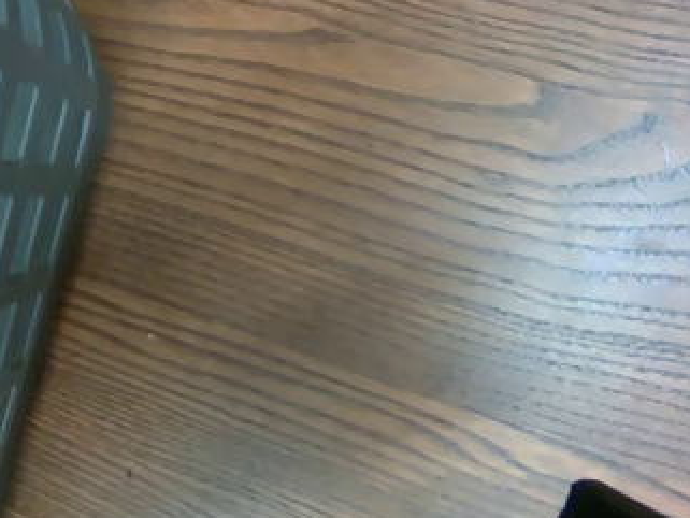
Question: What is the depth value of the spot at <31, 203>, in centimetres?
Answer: 20.3

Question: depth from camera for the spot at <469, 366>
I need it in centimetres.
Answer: 27.2

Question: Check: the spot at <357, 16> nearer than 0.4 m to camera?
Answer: Yes

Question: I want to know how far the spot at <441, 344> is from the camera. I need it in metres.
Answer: 0.273

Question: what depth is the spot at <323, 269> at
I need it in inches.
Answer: 10.8

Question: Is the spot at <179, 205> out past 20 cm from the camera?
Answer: Yes

